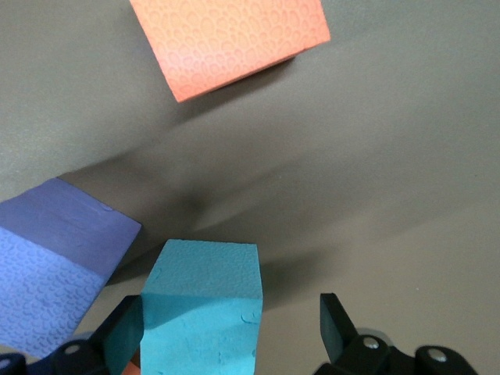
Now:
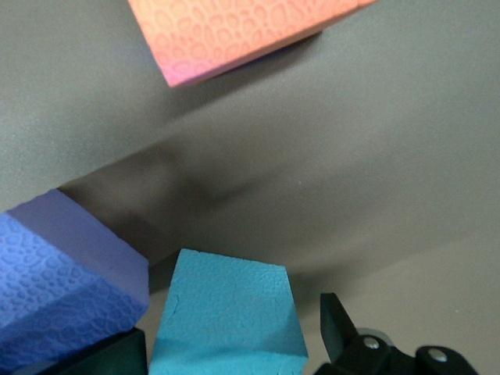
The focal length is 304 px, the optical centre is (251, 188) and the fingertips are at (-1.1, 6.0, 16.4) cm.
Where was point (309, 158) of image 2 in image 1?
[288, 157]
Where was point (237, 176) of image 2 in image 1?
[228, 172]
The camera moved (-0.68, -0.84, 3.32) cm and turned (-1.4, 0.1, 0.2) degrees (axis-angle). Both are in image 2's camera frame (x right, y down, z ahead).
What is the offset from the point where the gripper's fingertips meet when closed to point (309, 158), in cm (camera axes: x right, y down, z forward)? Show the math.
Same point in image 1: (288, 157)
Lens distortion: small
With the camera's turn undone = (288, 157) rotated by (1.4, -0.1, -0.2) degrees = (287, 149)
Shift in x = 287 − 309 = -22 px
Pixels from centre = 287 − 251 = 36 px
Depth = (focal length × move right − pixels from centre × move ahead) / shift = (304 × (-0.68) − 36 × 3.32) / (-22) = (-206.72 − 119.52) / (-22) = -326.24 / (-22) = 14.8 cm
Right of the camera = (x − centre x) × depth / focal length = (309 − 251) × 14.8 / 304 = 2.8 cm
Down from the camera = (y − centre y) × depth / focal length = (158 − 188) × 14.8 / 304 = -1.5 cm
Offset = (right, down, depth) − fingertips = (2.8, -1.5, 14.8) − (-1.1, 6.0, 16.4) = (3.9, -7.5, -1.6) cm
Is that point where the fingertips would close? no
